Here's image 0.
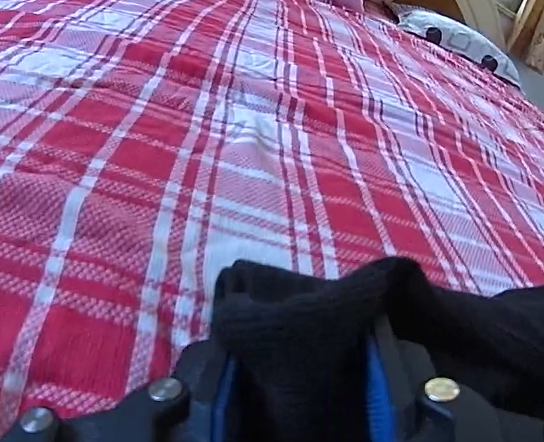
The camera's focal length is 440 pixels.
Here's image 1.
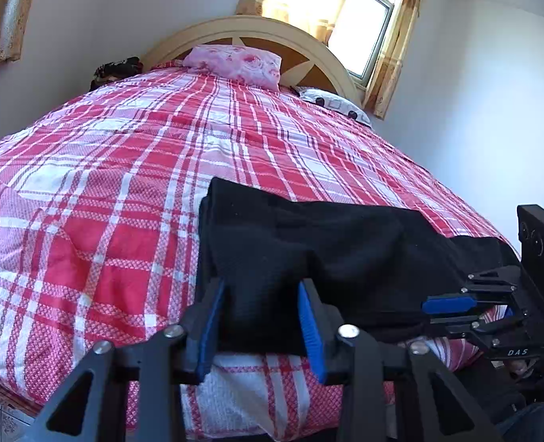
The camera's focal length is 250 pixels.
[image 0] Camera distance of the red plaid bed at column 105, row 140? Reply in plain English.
By my estimate, the red plaid bed at column 105, row 140 is 227 mm from the camera.
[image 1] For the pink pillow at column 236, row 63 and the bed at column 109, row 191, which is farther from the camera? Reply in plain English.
Comparing the pink pillow at column 236, row 63 with the bed at column 109, row 191, the object at greater depth is the pink pillow.
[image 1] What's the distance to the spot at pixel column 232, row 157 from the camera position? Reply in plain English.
Seen from the camera, the spot at pixel column 232, row 157 lies at a depth of 304 mm.
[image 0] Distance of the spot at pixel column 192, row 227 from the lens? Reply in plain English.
The camera depth at the spot at pixel column 192, row 227 is 201 mm.
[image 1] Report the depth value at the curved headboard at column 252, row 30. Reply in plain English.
The depth of the curved headboard at column 252, row 30 is 1385 mm.
